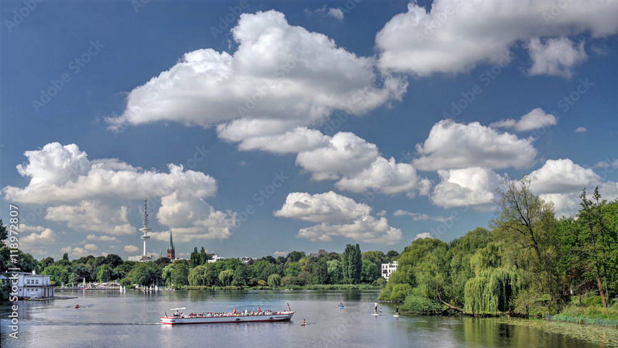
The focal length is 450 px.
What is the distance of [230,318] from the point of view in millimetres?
54469

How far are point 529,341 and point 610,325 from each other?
40.7 feet

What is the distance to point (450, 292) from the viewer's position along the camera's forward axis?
60969mm

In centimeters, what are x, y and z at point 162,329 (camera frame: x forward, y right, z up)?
(4900, -1581, -1678)

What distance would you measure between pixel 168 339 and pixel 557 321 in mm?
39794

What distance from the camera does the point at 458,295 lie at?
196 ft

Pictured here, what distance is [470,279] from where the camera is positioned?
53750mm

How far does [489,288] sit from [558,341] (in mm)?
14578

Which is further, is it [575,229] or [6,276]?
[6,276]

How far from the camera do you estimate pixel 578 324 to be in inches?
1790

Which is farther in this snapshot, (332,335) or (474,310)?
(474,310)

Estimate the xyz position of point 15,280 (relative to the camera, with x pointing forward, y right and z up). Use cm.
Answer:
(7769, -5029, -1823)

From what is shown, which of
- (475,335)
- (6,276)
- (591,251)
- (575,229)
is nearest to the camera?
(475,335)

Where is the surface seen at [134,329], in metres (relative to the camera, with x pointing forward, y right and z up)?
(48.47, -18.68, -16.66)

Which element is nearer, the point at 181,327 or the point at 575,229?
the point at 181,327

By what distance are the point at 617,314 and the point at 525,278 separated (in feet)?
29.4

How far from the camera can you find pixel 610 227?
5366cm

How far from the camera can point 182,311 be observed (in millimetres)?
68688

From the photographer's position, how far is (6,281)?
7644 centimetres

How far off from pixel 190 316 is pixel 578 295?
157ft

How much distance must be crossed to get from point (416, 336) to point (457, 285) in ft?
68.5

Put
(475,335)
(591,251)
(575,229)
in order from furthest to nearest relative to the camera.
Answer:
(575,229) > (591,251) > (475,335)

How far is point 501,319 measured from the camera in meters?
50.9
